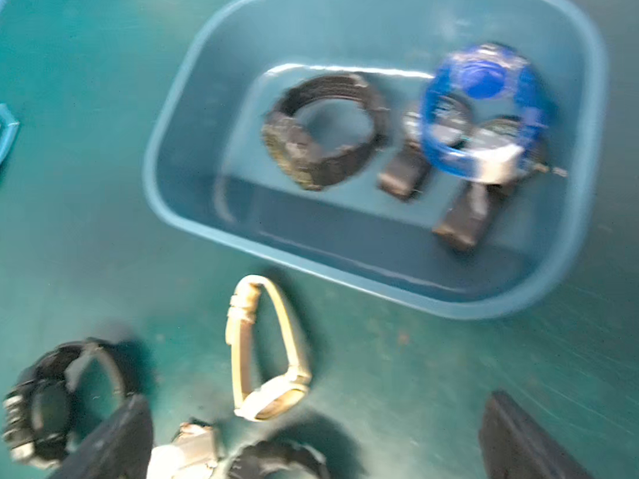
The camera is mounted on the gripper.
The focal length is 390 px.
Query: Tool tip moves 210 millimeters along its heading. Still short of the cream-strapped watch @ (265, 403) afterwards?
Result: No.
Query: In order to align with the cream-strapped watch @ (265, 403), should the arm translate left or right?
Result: left
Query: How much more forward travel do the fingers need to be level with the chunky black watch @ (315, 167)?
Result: Estimated 6.5 inches.
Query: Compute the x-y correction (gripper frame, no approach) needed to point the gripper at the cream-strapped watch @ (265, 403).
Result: Move the gripper 0.9 inches left and 3.9 inches down.
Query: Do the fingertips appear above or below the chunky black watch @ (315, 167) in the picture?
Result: The fingertips appear below the chunky black watch @ (315, 167) in the picture.
